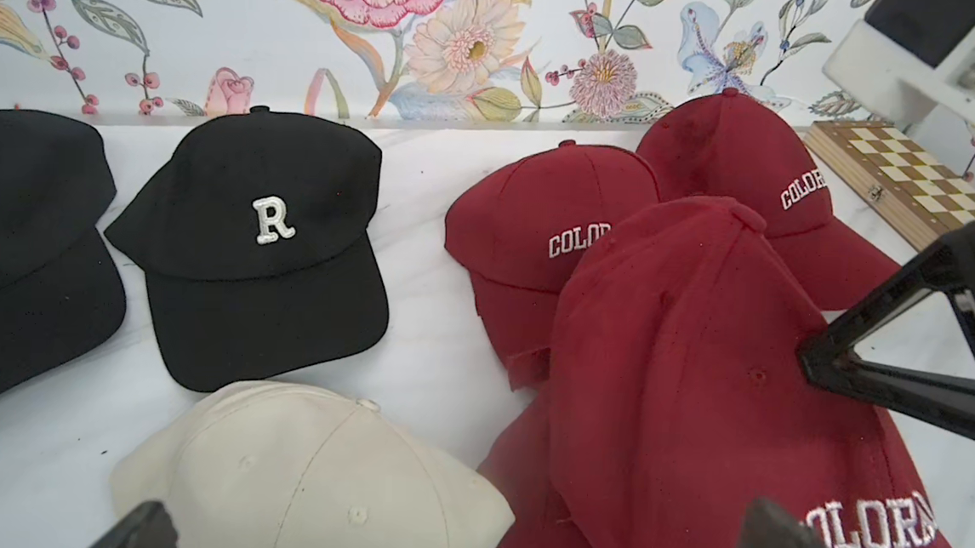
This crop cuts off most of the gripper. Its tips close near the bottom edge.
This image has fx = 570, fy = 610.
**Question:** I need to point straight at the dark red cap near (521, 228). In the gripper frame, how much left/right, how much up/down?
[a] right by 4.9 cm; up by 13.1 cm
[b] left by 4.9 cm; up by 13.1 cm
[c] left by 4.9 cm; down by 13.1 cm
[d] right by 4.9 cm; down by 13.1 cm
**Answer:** d

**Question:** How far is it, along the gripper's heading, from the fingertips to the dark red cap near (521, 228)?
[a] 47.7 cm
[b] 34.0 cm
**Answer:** b

